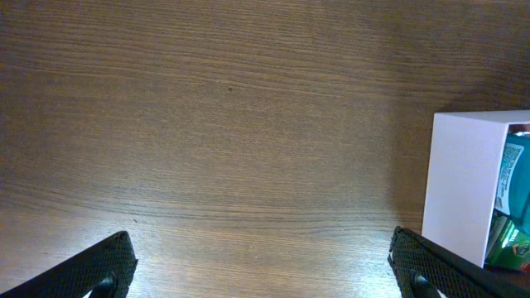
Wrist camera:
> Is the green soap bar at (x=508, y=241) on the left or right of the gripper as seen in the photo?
Right.
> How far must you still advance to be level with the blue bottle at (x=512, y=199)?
102 mm.
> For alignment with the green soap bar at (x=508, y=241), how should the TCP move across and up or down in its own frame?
Right by 269 mm, down by 149 mm.
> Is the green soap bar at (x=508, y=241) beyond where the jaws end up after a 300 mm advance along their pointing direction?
No.
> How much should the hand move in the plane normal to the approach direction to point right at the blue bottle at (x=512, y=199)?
Right by 196 mm, down by 57 mm.
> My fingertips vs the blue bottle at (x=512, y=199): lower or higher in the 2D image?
Lower.
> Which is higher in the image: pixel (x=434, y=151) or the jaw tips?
Pixel (x=434, y=151).
